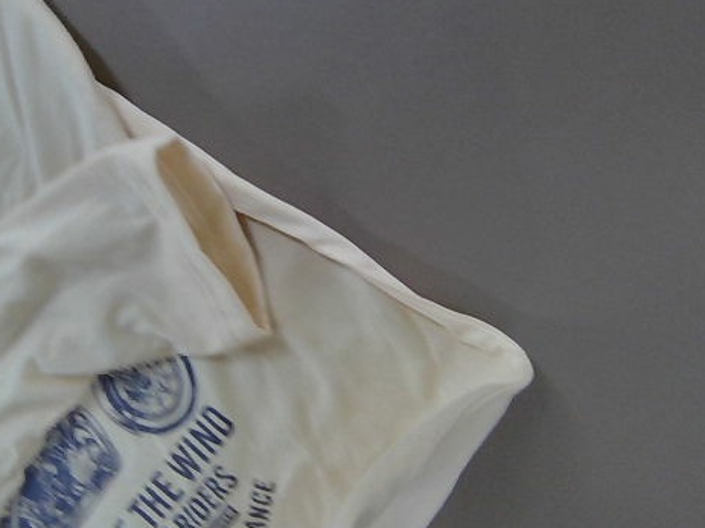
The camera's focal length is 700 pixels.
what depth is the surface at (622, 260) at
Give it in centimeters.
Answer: 29.3 centimeters.
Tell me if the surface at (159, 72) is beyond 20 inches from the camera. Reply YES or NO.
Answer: NO.
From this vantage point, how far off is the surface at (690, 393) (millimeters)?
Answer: 298 millimeters.
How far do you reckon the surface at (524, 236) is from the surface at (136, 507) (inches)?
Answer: 8.7 inches.
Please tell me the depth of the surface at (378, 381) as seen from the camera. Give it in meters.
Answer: 0.314 meters.
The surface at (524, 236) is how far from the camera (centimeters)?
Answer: 29.6 centimeters.
